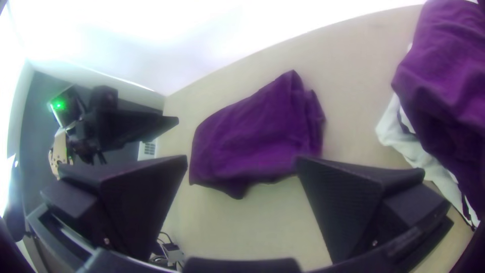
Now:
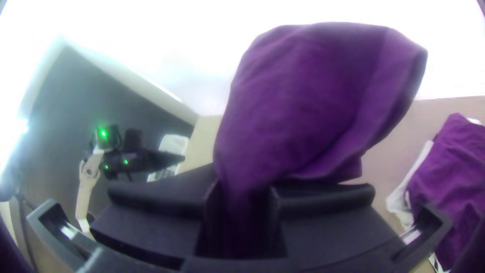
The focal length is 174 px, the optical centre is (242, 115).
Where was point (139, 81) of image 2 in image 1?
[106, 82]
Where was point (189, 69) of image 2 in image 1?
[141, 51]
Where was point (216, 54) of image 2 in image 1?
[159, 26]
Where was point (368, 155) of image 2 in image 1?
[337, 81]
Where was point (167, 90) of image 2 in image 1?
[133, 81]
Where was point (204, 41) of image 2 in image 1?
[144, 17]
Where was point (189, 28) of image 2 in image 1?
[126, 9]
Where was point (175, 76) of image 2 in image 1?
[133, 63]
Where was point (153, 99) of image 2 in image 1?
[126, 96]
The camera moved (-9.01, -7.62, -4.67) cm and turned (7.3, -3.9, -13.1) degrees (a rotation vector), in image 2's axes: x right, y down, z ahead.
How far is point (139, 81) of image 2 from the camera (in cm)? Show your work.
Match in image 1: (106, 82)
Lens distortion: too large to triangulate
Depth by eye ≈ 116.4 cm
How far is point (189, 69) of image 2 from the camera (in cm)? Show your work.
Match in image 1: (141, 51)
Lens distortion: too large to triangulate
Depth by eye ≈ 75.2 cm
